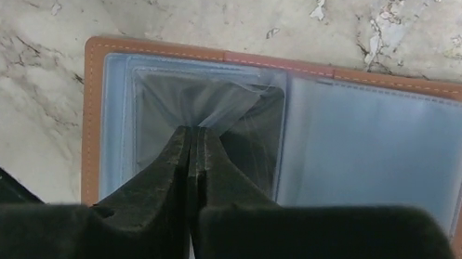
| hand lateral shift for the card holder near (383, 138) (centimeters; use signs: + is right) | 7 |
